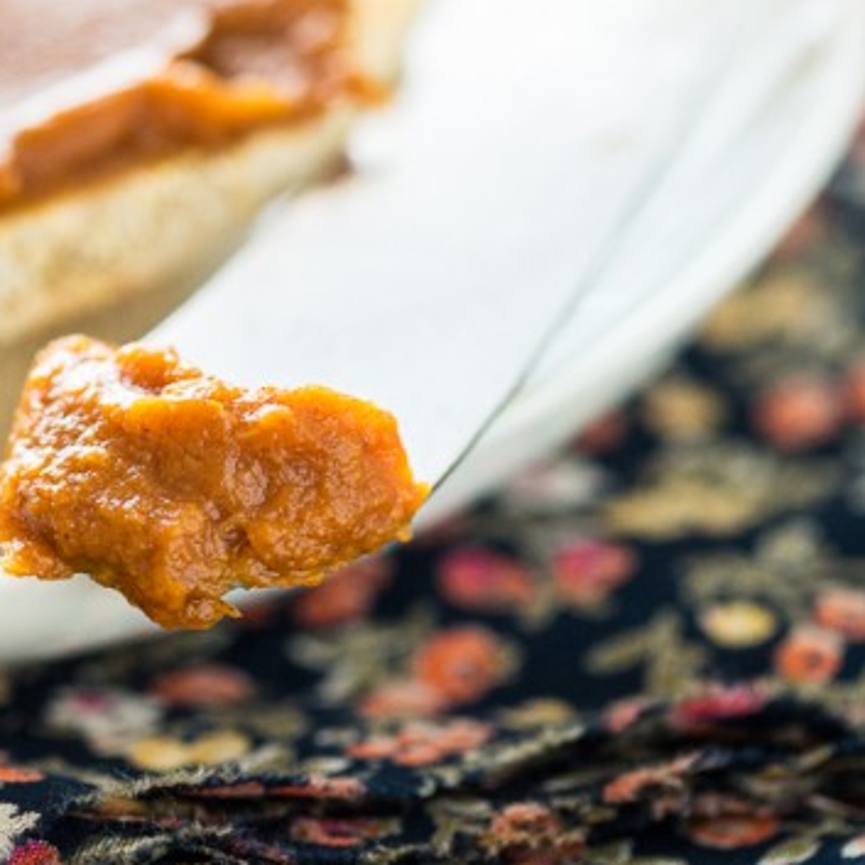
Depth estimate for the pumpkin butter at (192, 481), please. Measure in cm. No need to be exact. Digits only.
33

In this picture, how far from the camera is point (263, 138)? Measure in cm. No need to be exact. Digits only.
37

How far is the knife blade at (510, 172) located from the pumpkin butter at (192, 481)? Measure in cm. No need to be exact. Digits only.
5

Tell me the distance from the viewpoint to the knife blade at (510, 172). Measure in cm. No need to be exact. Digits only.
37

